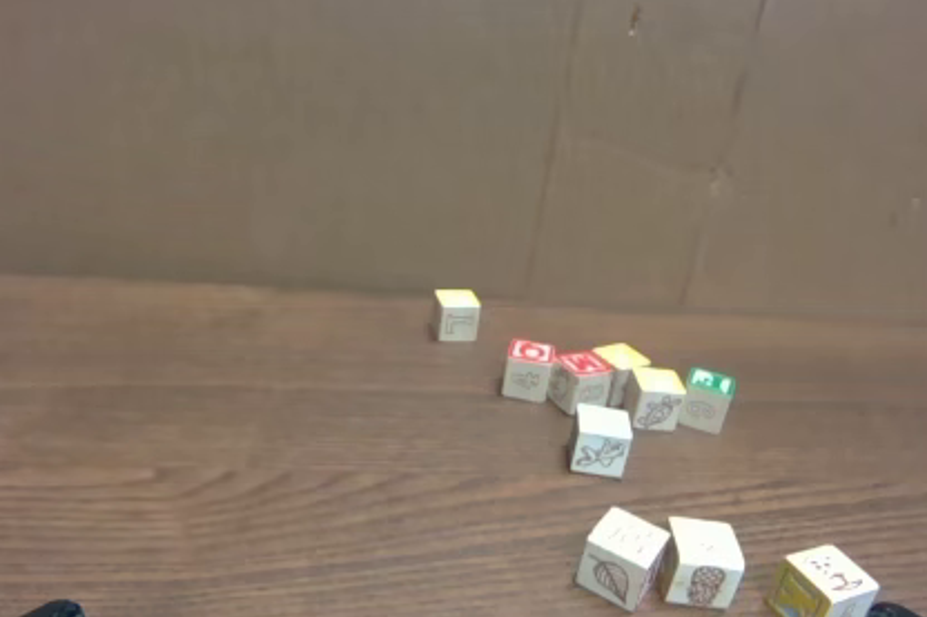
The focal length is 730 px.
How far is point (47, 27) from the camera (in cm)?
50.5
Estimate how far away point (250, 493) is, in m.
0.379
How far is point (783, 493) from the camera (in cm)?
42.8
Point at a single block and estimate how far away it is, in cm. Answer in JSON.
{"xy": [605, 439], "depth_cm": 41.0}
